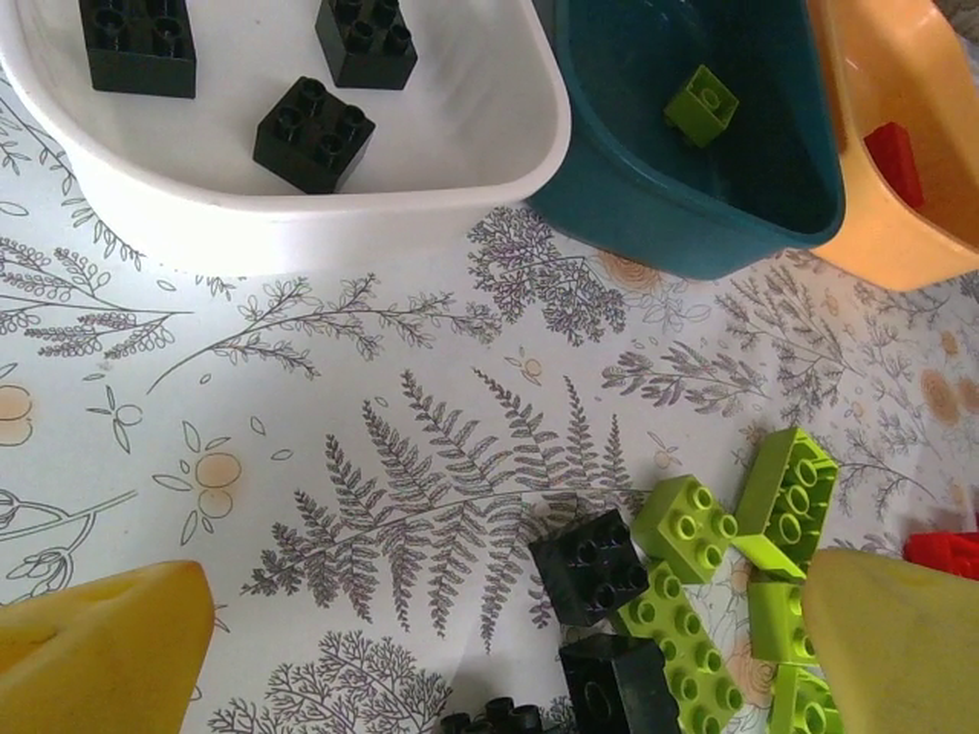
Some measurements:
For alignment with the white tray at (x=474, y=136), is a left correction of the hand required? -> Yes.
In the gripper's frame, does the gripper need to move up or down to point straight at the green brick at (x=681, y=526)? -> Down.
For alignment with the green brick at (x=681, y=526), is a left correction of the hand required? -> No.
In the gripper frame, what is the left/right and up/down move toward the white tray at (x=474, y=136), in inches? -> 0.4 inches to the left, 2.0 inches up.
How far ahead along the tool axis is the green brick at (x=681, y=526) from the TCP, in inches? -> About 4.3 inches.
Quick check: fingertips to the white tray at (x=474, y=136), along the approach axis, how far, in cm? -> About 20.1 centimeters.
